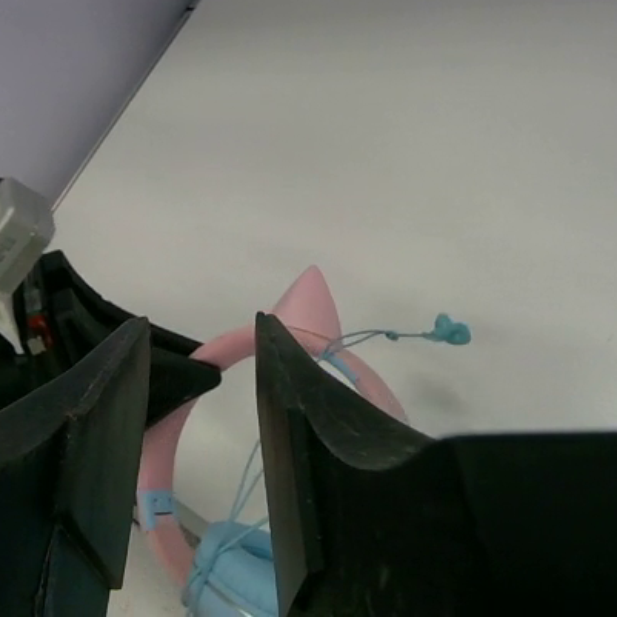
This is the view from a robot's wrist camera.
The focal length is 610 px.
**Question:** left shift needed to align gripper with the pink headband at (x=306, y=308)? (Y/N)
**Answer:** N

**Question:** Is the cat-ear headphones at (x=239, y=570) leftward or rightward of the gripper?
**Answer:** To line up with the cat-ear headphones at (x=239, y=570), the gripper must shift right.

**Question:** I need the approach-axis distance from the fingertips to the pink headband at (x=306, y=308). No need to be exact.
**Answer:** Moving straight along its axis, the tool tip reaches the level of the pink headband at (x=306, y=308) after 11 centimeters.

